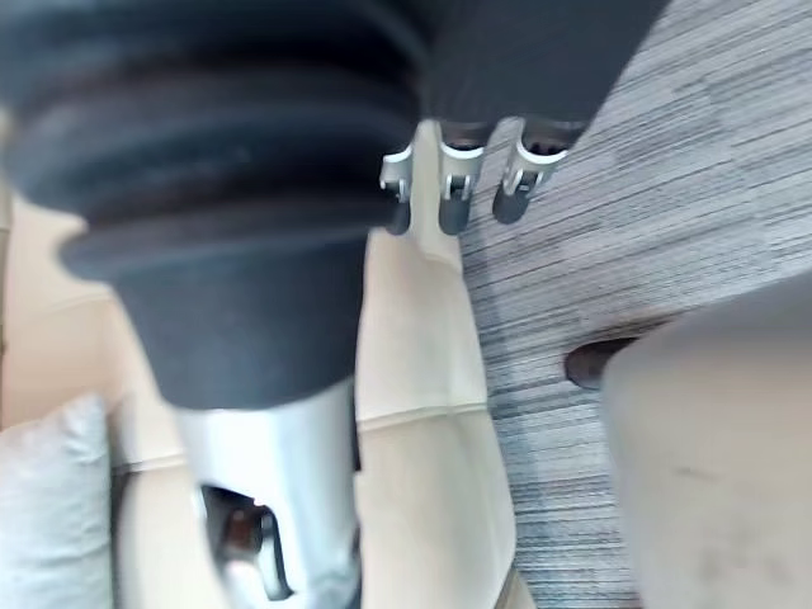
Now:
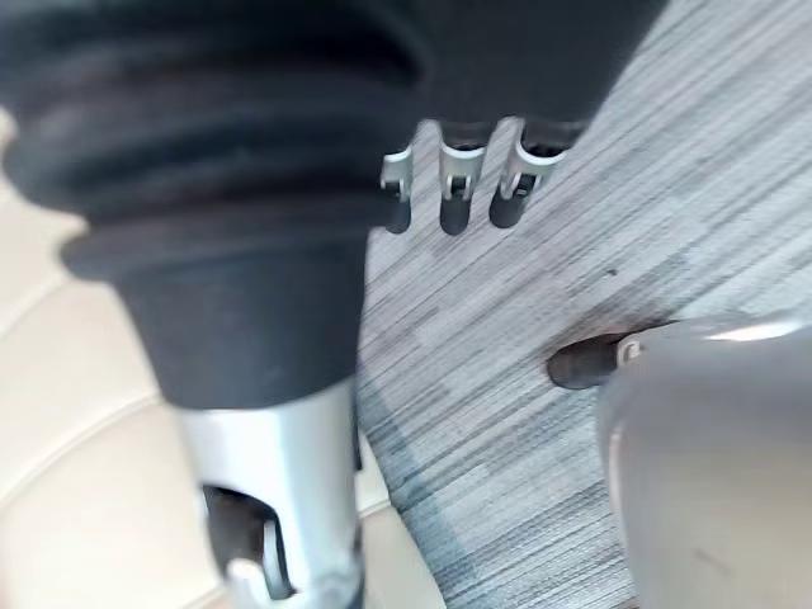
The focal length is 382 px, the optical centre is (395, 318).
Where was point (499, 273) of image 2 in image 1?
[701, 204]
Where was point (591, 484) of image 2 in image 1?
hidden
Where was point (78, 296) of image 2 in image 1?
hidden
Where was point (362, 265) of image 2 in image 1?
on the gripper
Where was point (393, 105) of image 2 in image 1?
on the gripper
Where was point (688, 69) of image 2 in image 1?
out of view
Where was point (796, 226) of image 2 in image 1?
out of view
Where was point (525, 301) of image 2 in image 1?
[723, 245]
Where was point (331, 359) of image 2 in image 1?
on the gripper
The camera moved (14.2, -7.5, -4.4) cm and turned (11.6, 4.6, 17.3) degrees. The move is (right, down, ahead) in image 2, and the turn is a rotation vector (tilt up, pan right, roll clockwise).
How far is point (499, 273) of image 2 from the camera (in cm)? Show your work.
Match in image 1: (701, 204)
Lens distortion: small
Without the rotation = (701, 204) rotated by (-11.6, -4.6, -17.3) degrees = (608, 216)
Parallax in x = 608 - 499 = 109 px
Pixels from centre = 608 - 395 = 213 px
Depth = (focal length * move right - pixels from centre * move ahead) / parallax = (382 * 14.2 - 213 * (-4.4)) / 109 = (5424.4 - (-937.2)) / 109 = 6361.6 / 109 = 58.4 cm
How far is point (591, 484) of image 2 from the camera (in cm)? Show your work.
Match in image 1: hidden, so can't triangulate
Estimated depth ≈ 49.3 cm
